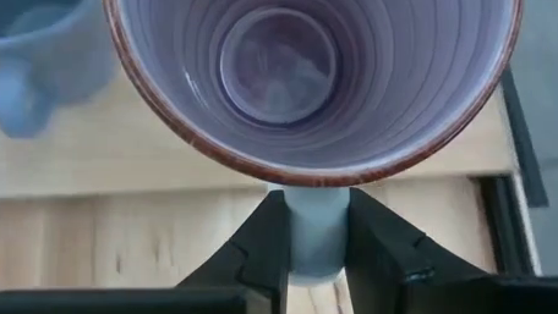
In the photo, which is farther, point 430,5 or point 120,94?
point 120,94

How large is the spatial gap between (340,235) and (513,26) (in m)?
0.056

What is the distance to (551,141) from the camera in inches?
58.67

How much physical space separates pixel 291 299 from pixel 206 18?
235 millimetres

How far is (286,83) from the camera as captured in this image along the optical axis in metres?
0.164

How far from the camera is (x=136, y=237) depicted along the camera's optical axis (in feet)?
0.937

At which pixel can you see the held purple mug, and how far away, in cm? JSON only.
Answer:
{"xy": [312, 49], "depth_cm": 16.0}

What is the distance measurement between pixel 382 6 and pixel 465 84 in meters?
0.051

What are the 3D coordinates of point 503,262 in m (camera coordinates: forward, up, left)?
(0.348, -0.090, -0.192)

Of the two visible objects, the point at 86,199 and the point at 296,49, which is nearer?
the point at 296,49

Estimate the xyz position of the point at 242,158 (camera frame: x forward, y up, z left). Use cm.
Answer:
(7.6, 0.0, 0.7)

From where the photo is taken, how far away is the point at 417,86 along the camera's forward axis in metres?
0.105

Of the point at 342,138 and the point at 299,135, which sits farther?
the point at 299,135

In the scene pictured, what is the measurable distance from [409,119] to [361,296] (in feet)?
0.143

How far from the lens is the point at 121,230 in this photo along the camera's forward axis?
28.4cm

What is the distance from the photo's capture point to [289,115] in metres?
0.166

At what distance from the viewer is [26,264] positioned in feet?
0.872

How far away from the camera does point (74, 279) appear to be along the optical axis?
0.889 ft
